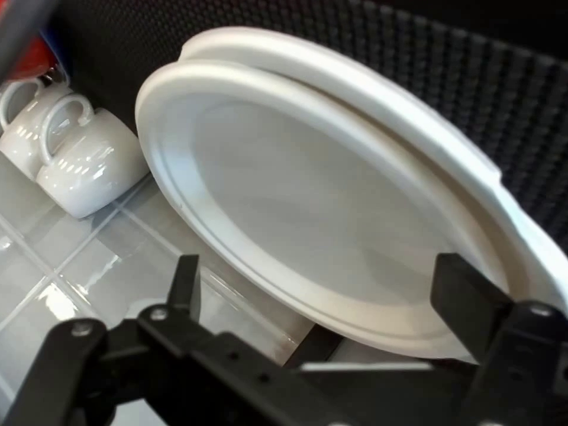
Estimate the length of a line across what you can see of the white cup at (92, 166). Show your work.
Real span ~ 10.4 cm
Opposite edges: (45, 118), (120, 194)
Apparent span = sqrt((120 - 45)**2 + (194 - 118)**2) = 107 px
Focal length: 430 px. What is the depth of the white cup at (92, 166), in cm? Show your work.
Distance from the camera = focal length * real span / apparent span = 430 * 10.4 / 107 = 41.8 cm
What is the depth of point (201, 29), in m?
0.203
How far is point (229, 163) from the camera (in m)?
0.260
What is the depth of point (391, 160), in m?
0.146
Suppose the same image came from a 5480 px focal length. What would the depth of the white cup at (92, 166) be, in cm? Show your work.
Distance from the camera = focal length * real span / apparent span = 5480 * 10.4 / 107 = 532.6 cm
